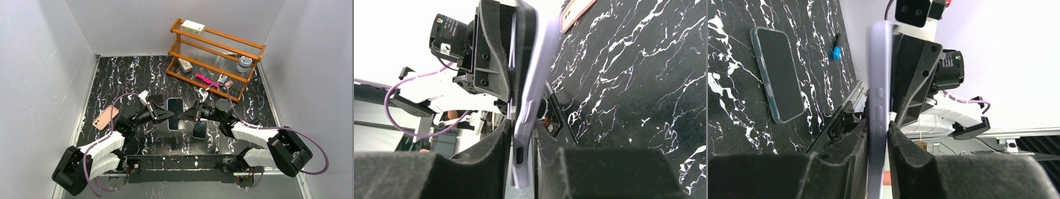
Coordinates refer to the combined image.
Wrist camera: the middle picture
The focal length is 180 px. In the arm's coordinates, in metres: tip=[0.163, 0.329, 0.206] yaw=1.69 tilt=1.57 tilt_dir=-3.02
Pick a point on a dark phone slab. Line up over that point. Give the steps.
Dark phone slab: at (536, 78)
Going straight down, the gripper lands at: (668, 157)
Gap right in the picture ≈ 0.047 m (as if seen from straight overhead; perspective puts the point's pixel left of the landing spot)
Gap up in the picture ≈ 0.003 m
Picture right, in the arm's axes = (cos(yaw), sin(yaw)) = (cos(1.69), sin(1.69)) = (-0.119, 0.993)
Picture up, in the arm's axes = (-sin(yaw), cos(yaw)) = (-0.993, -0.119)
Move = gap right × picture right + gap up × picture up = 0.047 × (-0.119, 0.993) + 0.003 × (-0.993, -0.119) = (-0.009, 0.046) m
Goal = tip + move = (0.163, 0.329) + (-0.009, 0.046) = (0.154, 0.375) m
Length of the move = √((-0.009)² + 0.046²) = 0.047 m
Lined up already (within 0.02 m)? 0.047 ≥ 0.02, so no
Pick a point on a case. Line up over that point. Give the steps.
Case: at (531, 99)
Going straight down, the gripper lands at: (668, 157)
Gap right in the picture ≈ 0.032 m (as if seen from straight overhead; perspective puts the point's pixel left of the landing spot)
Gap up in the picture ≈ -0.002 m
Picture right, in the arm's axes = (cos(yaw), sin(yaw)) = (cos(1.69), sin(1.69)) = (-0.119, 0.993)
Picture up, in the arm's axes = (-sin(yaw), cos(yaw)) = (-0.993, -0.119)
Move = gap right × picture right + gap up × picture up = 0.032 × (-0.119, 0.993) + (-0.002) × (-0.993, -0.119) = (-0.002, 0.032) m
Goal = tip + move = (0.163, 0.329) + (-0.002, 0.032) = (0.161, 0.361) m
Length of the move = √((-0.002)² + 0.032²) = 0.032 m
Lined up already (within 0.02 m)? 0.032 ≥ 0.02, so no
